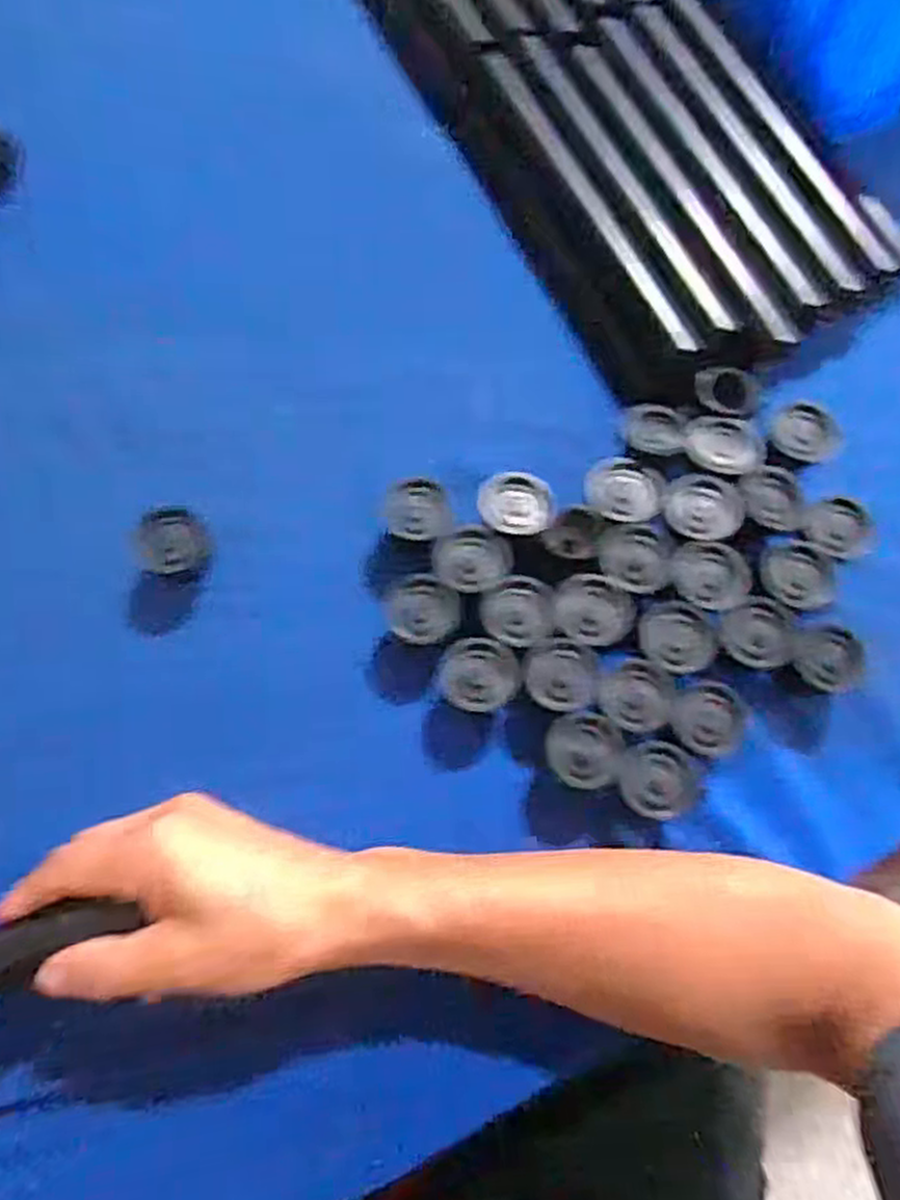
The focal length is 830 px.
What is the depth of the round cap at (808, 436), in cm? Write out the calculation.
Opposite edges: (767, 433), (839, 433)
Real size ~ 3.8 cm
Apparent size = 839 - 767 = 72 px
Depth = focal length * real size / apparent size = 830 * 3.8 / 72 = 43.8 cm
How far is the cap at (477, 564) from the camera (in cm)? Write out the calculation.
Opposite edges: (431, 560), (514, 560)
Real size ~ 4.2 cm
Apparent size = 514 - 431 = 83 px
Depth = focal length * real size / apparent size = 830 * 4.2 / 83 = 42.0 cm
